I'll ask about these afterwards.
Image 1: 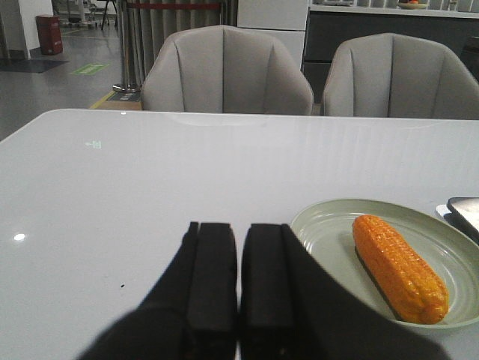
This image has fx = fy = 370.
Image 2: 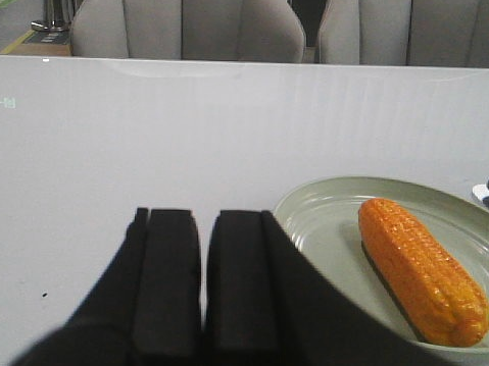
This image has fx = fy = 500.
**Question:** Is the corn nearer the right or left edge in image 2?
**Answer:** right

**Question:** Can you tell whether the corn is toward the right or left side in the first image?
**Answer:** right

